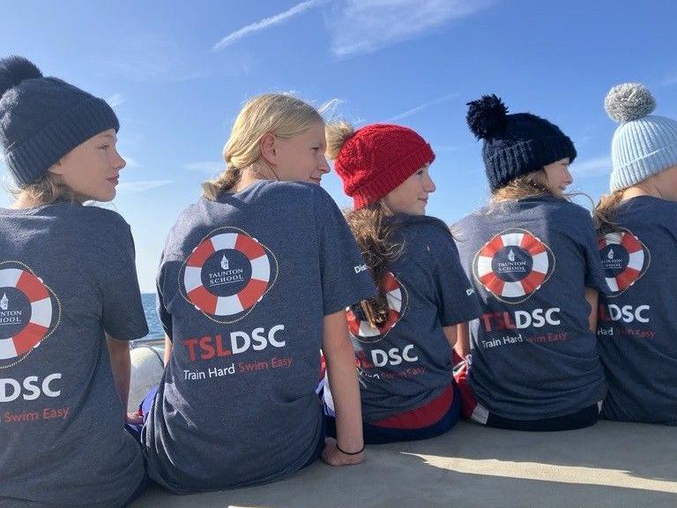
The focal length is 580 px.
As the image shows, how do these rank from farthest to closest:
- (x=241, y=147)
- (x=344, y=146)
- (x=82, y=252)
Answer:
(x=344, y=146), (x=241, y=147), (x=82, y=252)

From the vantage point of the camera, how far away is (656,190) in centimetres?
240

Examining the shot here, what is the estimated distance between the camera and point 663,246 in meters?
2.09

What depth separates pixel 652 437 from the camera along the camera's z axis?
2.01m

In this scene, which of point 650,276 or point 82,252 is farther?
point 650,276

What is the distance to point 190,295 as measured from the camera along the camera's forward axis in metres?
1.69

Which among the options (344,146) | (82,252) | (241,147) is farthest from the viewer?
(344,146)

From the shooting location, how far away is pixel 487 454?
192 cm

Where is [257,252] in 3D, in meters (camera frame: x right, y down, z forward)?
(-0.23, 0.00, 1.68)

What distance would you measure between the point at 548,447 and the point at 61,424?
59.6 inches

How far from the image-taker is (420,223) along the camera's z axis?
2.12 meters

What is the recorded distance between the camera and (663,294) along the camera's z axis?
2.07m

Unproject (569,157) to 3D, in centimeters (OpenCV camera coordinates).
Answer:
(98, -41, 241)

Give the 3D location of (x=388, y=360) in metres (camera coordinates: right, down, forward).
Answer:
(0.18, 0.38, 2.04)

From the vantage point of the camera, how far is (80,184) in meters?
1.83

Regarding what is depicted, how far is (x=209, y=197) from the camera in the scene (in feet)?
6.02

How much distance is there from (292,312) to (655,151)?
1739 millimetres

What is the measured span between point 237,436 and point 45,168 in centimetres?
98

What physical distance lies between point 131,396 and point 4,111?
2.54 meters

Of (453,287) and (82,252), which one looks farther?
(453,287)

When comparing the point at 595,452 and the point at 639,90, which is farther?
the point at 639,90

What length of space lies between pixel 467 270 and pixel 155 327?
2525cm

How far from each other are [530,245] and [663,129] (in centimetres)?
89
